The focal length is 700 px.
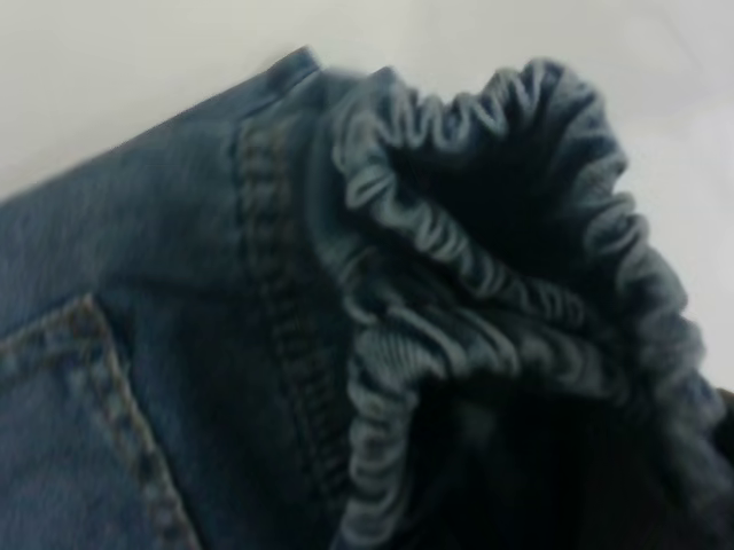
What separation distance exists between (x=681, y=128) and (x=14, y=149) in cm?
25.6

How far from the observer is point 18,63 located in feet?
0.761

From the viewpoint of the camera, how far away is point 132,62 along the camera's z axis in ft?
0.796

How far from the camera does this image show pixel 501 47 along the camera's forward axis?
28.4 cm

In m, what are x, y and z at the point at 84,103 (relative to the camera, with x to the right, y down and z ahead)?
(-0.096, -0.060, 0.236)

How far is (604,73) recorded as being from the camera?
11.59 inches

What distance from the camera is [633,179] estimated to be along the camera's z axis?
28.7 centimetres

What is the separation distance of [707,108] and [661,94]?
23 millimetres

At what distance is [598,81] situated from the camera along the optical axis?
0.959ft

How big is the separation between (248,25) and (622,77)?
15.5 centimetres

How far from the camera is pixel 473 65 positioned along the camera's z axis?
27.9 cm

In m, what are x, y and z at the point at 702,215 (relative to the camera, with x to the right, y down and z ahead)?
(0.135, -0.028, 0.293)

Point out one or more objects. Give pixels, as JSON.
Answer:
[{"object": "ruched waistband", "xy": [493, 276]}]

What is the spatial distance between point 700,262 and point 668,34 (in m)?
0.102

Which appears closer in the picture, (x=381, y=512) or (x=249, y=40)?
(x=381, y=512)

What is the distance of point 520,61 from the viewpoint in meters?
0.286

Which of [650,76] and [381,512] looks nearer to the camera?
[381,512]
